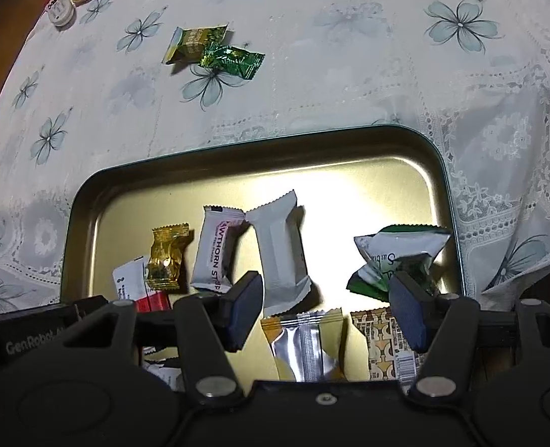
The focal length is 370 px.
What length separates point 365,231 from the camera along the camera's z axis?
10.11 inches

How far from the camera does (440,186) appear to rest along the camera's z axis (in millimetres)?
237

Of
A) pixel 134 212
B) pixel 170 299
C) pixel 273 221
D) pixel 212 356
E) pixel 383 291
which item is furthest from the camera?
pixel 134 212

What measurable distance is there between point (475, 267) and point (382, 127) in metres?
0.120

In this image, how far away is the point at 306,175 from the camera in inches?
11.20

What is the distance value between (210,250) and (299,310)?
0.078 meters

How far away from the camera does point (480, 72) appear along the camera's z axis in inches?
10.68

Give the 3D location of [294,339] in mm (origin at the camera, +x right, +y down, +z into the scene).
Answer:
(11, 74, 231)

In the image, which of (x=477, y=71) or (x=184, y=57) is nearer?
(x=477, y=71)

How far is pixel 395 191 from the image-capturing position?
10.17 inches

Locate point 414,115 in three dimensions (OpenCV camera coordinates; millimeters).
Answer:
(111, -86, 279)

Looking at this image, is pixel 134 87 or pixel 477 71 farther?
pixel 134 87

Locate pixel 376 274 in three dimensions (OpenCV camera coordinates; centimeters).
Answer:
(6.3, 3.3, 23.0)

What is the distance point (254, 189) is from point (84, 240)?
17.2 centimetres

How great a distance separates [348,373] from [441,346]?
173mm

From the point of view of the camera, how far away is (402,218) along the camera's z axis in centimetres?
25.0

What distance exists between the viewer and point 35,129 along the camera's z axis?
0.449 m

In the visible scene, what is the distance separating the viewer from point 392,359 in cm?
20.6

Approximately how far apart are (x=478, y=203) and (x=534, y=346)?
21.6 centimetres

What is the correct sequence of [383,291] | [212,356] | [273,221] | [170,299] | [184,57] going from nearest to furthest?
[212,356] → [383,291] → [273,221] → [170,299] → [184,57]

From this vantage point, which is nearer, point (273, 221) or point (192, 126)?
point (273, 221)

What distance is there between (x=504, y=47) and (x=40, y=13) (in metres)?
0.888

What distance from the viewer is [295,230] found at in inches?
10.41
